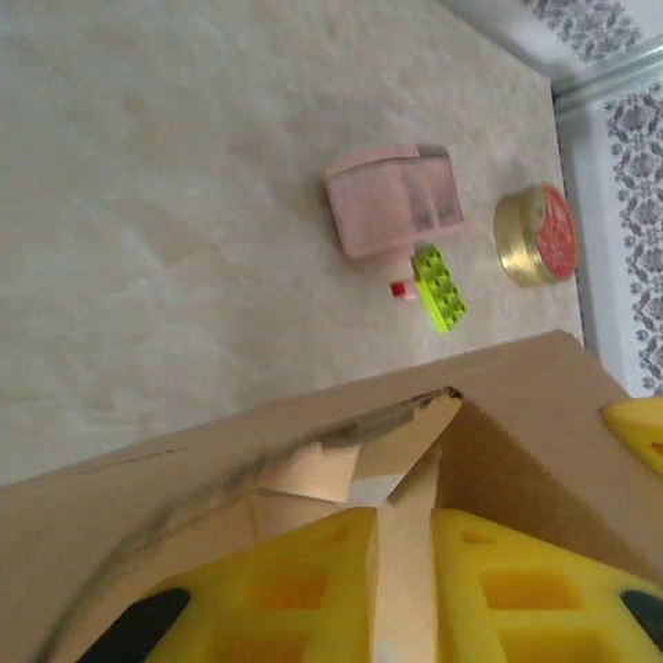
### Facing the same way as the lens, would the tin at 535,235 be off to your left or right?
right

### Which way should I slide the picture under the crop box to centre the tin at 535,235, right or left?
left

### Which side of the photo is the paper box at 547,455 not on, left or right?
left

